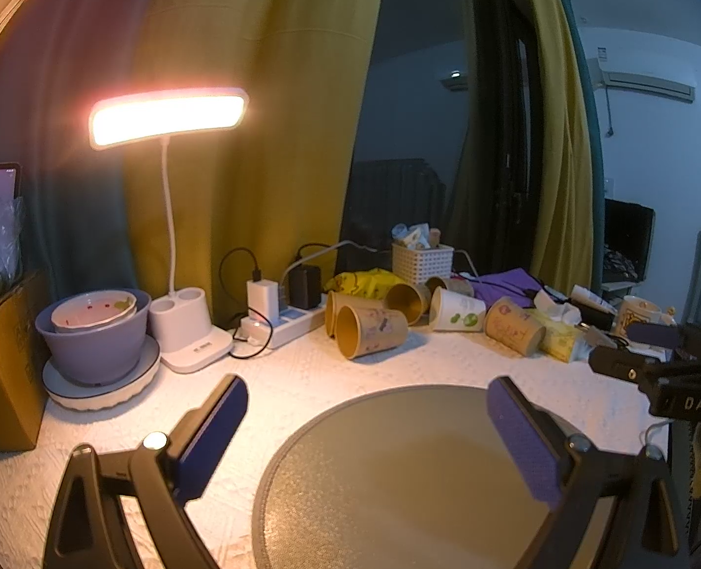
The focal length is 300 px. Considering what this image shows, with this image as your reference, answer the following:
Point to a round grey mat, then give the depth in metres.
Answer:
(406, 490), 0.186 metres

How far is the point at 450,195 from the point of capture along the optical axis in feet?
3.879

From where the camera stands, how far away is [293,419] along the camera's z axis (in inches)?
10.50

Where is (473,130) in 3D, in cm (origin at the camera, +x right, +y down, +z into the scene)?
(51.7, -67.1, 110.0)

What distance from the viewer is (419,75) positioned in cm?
99.0

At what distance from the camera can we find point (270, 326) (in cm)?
39.7

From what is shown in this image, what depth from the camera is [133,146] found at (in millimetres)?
270

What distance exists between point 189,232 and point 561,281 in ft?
3.966

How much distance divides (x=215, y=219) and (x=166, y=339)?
176 mm

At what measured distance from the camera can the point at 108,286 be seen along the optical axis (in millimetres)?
315

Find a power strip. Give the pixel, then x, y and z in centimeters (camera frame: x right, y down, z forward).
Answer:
(278, 318), at (-10.5, 4.9, 43.2)

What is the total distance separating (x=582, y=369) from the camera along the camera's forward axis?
0.336m

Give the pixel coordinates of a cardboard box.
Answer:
(3, 362)

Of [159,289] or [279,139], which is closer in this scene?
[159,289]

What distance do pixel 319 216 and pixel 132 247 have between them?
29.6 centimetres

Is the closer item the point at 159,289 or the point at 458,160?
the point at 159,289

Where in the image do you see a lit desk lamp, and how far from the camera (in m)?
(170, 116), 0.203 m

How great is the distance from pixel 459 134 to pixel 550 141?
1.297ft

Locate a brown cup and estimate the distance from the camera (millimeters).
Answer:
(513,326), 387 millimeters

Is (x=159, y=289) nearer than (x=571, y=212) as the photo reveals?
Yes

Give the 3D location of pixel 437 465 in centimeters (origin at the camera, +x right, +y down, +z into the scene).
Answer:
(7.0, 14.9, 20.9)

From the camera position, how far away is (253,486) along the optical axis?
0.182 metres
